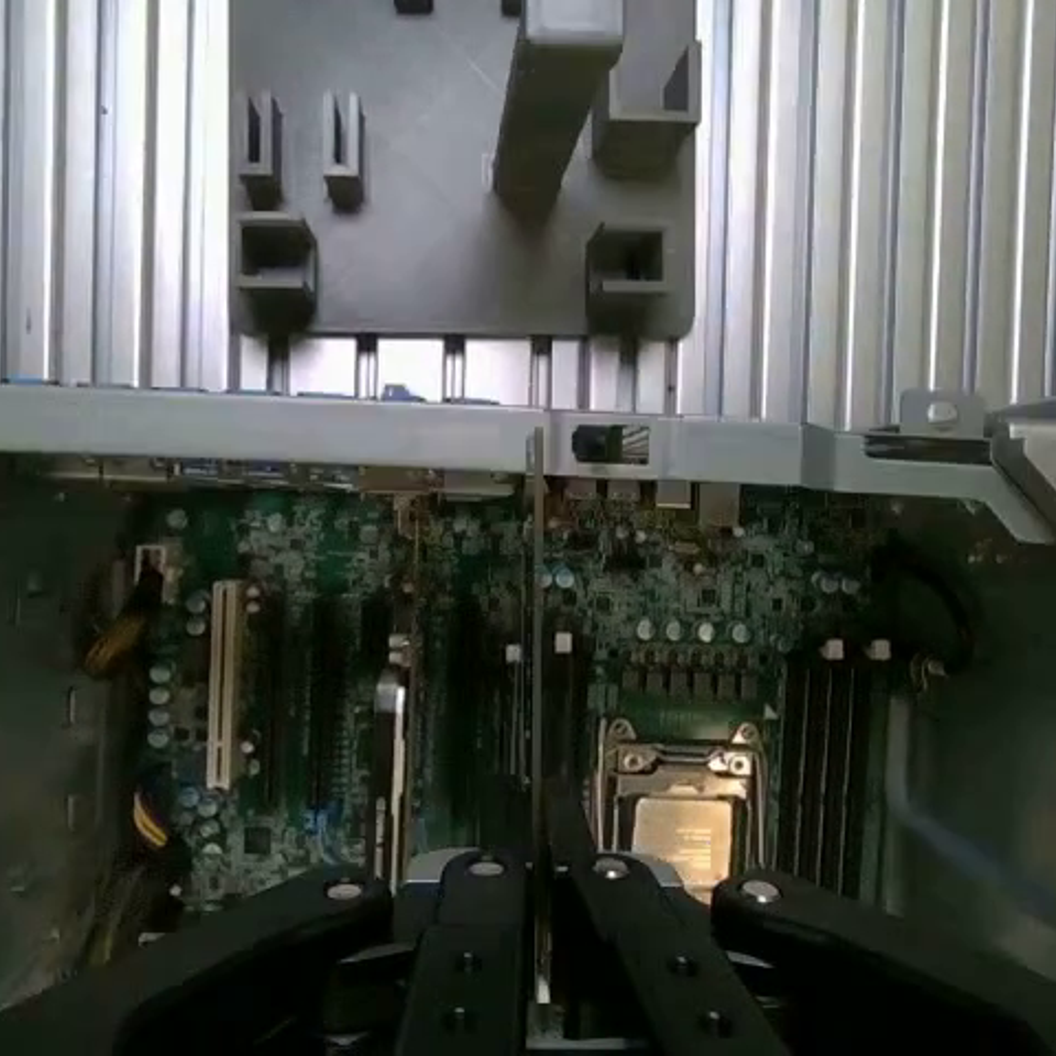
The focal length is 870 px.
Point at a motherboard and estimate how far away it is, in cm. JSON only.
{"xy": [344, 650], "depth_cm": 37.0}
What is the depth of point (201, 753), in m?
0.37
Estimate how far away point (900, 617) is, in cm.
37.2
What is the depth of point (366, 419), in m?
0.22
